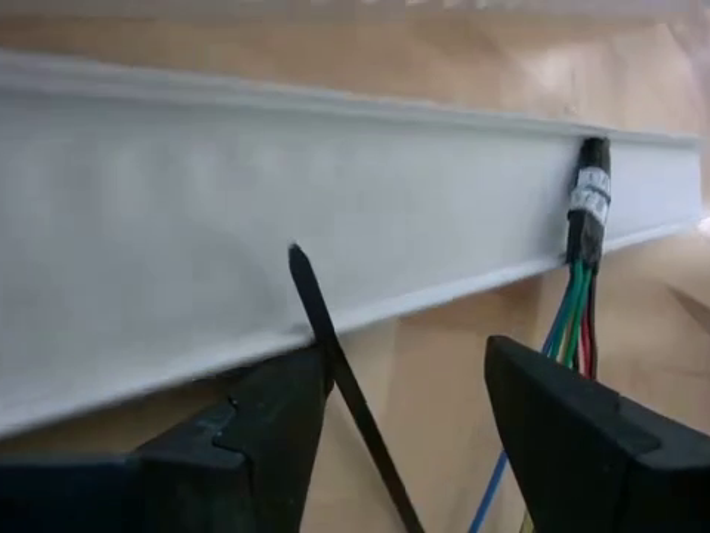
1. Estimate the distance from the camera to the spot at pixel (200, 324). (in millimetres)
It's roughly 97 mm from the lens.
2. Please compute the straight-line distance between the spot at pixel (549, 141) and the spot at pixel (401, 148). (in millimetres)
Estimated: 80 mm.
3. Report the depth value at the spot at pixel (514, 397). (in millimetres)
The camera is 89 mm from the spot at pixel (514, 397).
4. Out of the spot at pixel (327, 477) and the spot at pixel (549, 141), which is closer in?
Closer: the spot at pixel (327, 477)
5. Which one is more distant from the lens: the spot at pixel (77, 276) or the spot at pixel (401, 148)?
The farther one is the spot at pixel (401, 148).
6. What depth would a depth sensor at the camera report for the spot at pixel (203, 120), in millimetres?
Depth: 98 mm.
